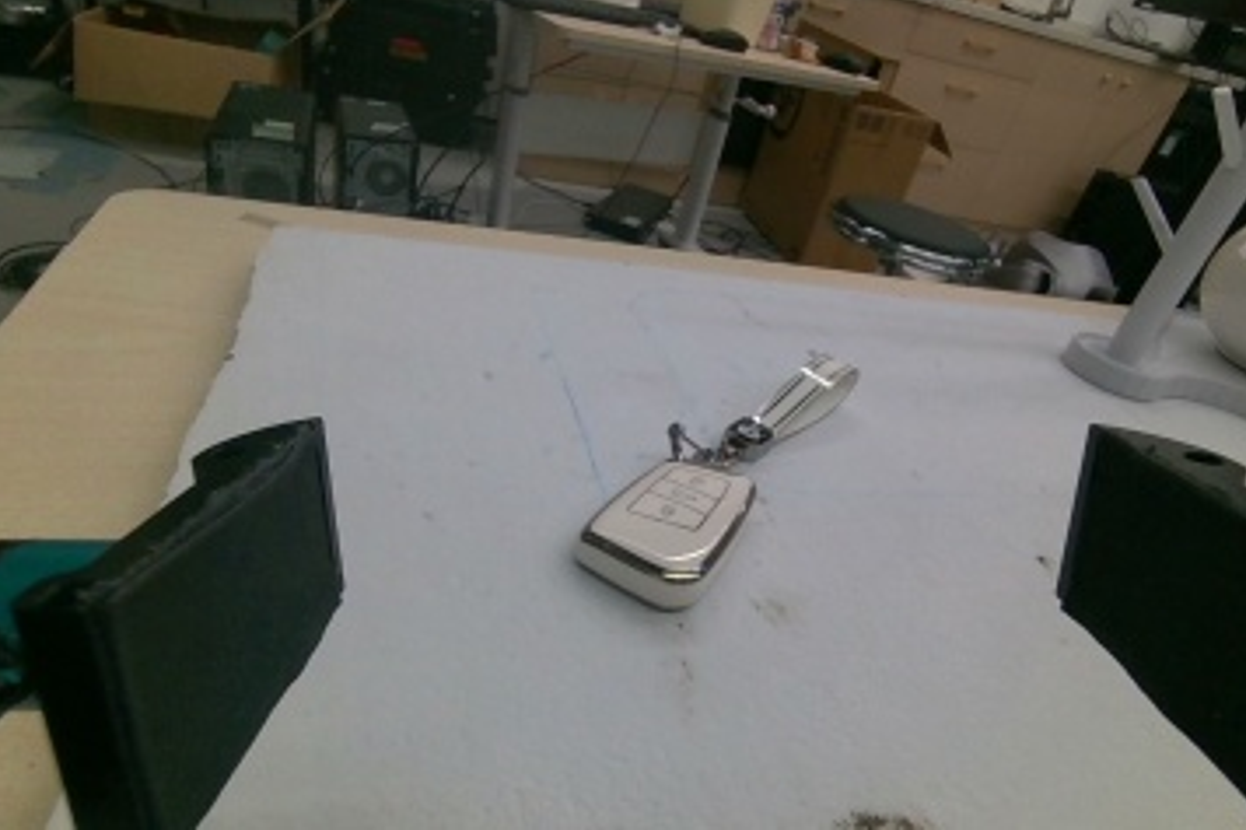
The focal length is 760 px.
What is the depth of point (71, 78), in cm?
240.5
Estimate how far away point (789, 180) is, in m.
2.543
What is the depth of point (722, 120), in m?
2.037
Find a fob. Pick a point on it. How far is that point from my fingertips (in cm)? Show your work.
Where the fingertips would meet: pixel (688, 459), depth ~ 11.4 cm
Fob: pixel (656, 541), depth ~ 23.0 cm
Ahead = object depth - fingertip depth = 23.0 - 11.4 = 11.6 cm
Right of the fingertips ~ 0.0 cm
Down from the fingertips ~ 3.2 cm
Straight-line distance = sqrt(ahead**2 + right**2 + down**2) = sqrt(11.6**2 + 0.0**2 + 3.2**2) = 12.0 cm
